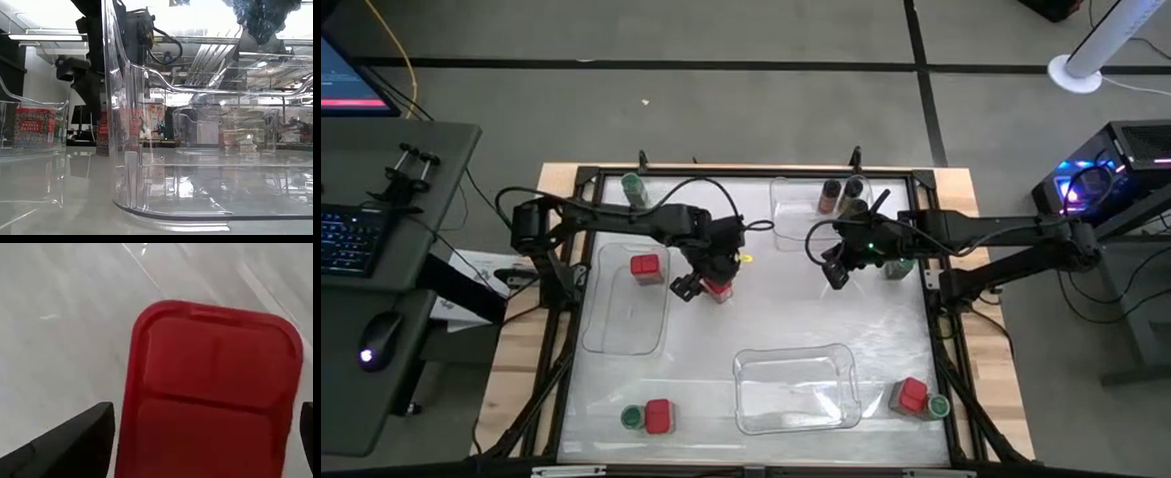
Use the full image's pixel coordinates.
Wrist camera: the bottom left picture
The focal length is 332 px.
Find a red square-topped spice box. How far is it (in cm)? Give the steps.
Location: (207, 415)
Edges: (123, 406), (288, 431)
Size in the image = √((288 - 123)² + (431 - 406)²) = 167 px
Actual size ≈ 4.8 cm
Depth = focal length · actual size / size in the image = 332 · 4.8 / 167 = 9.5 cm
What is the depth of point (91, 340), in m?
0.173
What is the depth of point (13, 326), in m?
0.174
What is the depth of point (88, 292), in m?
0.170
